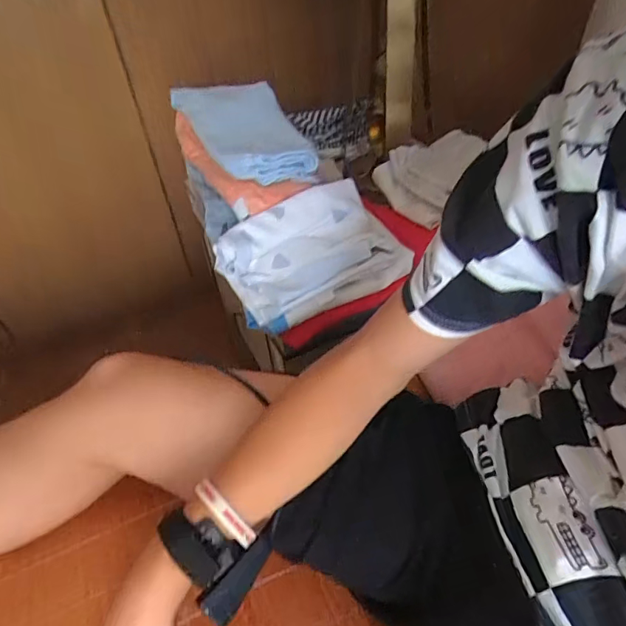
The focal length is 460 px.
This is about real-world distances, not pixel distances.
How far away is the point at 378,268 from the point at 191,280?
1.378 metres

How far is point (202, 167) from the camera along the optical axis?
2.298 feet

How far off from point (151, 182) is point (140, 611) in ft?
3.859

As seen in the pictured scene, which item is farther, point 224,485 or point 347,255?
point 347,255

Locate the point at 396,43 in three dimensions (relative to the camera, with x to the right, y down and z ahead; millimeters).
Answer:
(127, -413, 701)

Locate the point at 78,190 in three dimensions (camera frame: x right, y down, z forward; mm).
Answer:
(-699, -367, 1368)

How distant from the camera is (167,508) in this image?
527mm

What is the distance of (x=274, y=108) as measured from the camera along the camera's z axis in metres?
0.869

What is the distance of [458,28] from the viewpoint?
807mm

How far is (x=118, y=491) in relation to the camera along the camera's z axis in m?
0.532

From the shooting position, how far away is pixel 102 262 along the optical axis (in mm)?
1693

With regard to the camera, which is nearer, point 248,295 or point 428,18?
point 248,295

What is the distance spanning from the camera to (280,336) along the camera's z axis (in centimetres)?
62.4

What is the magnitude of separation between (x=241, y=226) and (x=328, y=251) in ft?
0.411

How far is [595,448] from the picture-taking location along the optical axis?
34.0 cm

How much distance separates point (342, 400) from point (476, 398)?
0.160 metres

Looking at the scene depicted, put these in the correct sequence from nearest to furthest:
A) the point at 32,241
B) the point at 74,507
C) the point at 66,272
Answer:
the point at 74,507, the point at 32,241, the point at 66,272

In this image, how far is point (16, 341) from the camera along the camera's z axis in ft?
4.882

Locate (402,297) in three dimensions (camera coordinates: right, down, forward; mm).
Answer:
(73, -13, 371)

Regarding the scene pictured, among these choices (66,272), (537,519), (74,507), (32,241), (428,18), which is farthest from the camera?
(66,272)

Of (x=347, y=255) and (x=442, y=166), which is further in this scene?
(x=442, y=166)

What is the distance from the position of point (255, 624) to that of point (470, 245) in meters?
0.404

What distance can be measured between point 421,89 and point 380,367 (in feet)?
2.087
